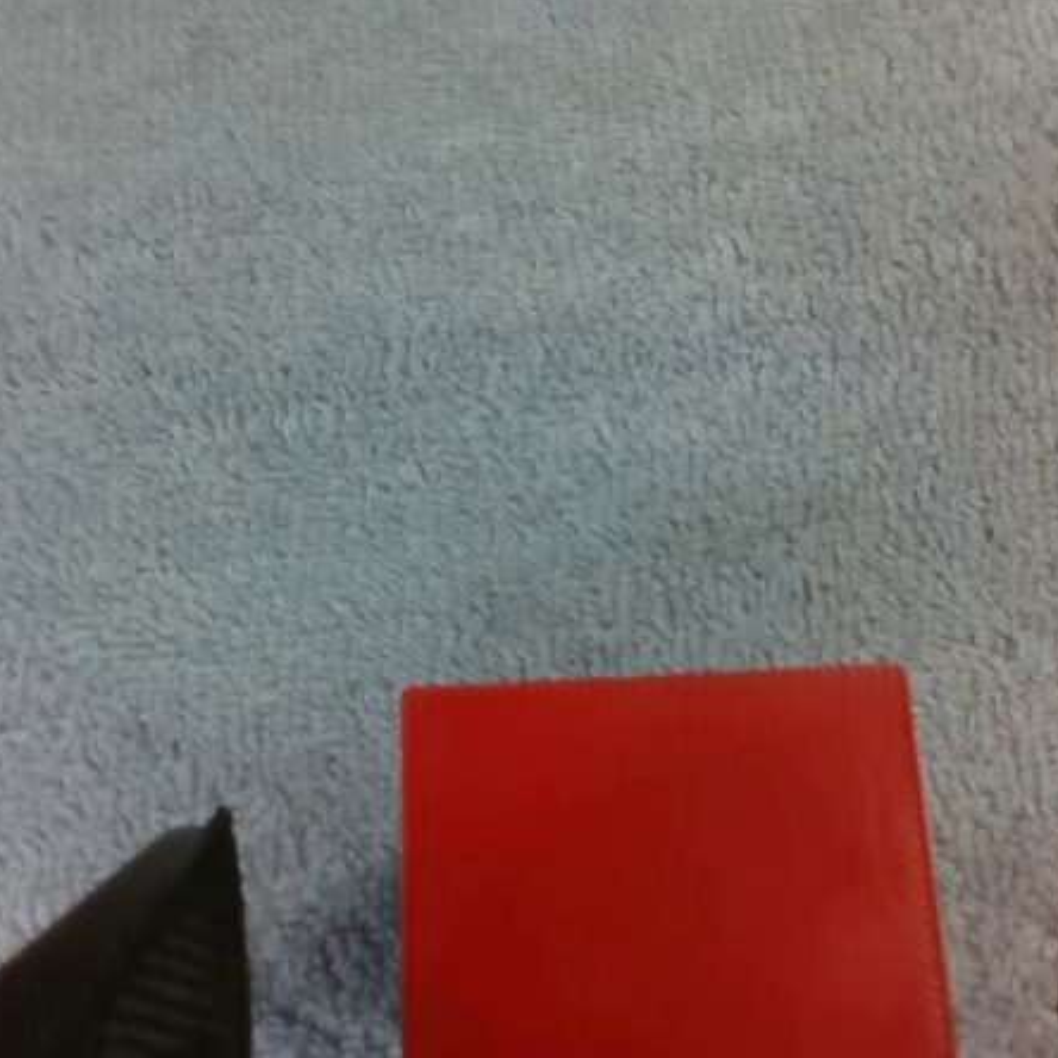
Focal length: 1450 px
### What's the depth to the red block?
10.8 centimeters.

